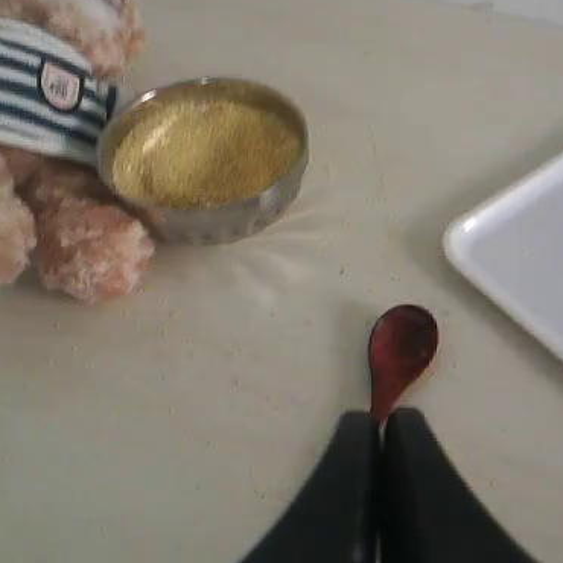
Input: Estimate how far the spoon at 403,347 sits to the left or right of the gripper tips. Roughly is fine.
Output: right: 16 mm
Input: Robot, how far forward along the approach axis is the spoon at 403,347 from your fingertips? Roughly is fine.
Output: 307 mm
